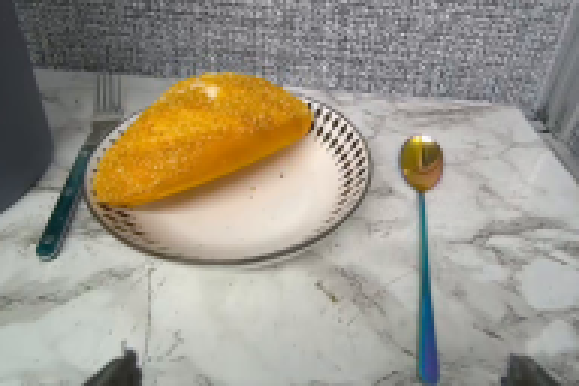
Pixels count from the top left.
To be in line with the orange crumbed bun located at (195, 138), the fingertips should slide 8.3 cm left.
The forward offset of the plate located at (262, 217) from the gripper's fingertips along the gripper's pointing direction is 17.7 cm.
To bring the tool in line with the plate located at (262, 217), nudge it left.
